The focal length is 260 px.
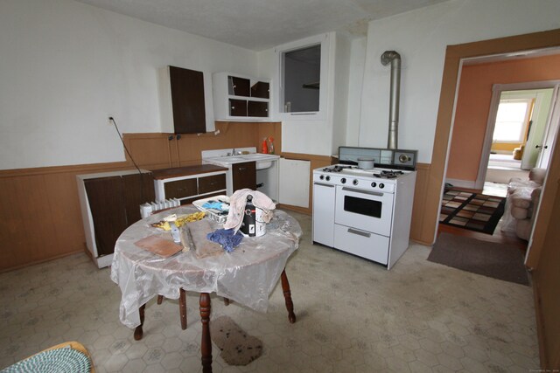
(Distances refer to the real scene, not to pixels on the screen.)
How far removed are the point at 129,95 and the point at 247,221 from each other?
2.52m

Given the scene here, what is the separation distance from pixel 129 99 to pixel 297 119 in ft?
7.32

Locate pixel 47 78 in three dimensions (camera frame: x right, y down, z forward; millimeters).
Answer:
(-2260, -1056, 2578)

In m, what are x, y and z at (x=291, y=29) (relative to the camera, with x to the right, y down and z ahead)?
(0.15, -2.01, 3.38)

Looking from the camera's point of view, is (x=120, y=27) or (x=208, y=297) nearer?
(x=208, y=297)

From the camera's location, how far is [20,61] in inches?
95.6

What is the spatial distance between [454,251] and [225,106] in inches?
136

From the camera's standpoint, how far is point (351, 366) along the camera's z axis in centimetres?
164

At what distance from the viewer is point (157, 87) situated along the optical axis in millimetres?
3293

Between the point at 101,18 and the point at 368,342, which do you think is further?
the point at 101,18

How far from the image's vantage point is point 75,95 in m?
2.74

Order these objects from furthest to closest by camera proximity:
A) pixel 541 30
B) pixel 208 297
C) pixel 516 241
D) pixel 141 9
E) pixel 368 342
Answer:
1. pixel 516 241
2. pixel 141 9
3. pixel 541 30
4. pixel 368 342
5. pixel 208 297

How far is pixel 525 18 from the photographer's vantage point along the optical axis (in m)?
2.38

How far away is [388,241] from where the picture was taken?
103 inches

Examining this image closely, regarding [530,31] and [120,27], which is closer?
[530,31]

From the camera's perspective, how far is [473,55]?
8.73ft

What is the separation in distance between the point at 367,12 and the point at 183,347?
362 cm

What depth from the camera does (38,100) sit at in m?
2.55

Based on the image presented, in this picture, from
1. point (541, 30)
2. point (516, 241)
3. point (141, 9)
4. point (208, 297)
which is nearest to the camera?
point (208, 297)

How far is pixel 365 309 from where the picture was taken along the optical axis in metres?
2.13

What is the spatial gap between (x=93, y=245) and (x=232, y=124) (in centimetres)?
252

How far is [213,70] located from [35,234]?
2.91 metres

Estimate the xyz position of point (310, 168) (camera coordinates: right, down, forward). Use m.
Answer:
(0.46, -0.28, 4.07)
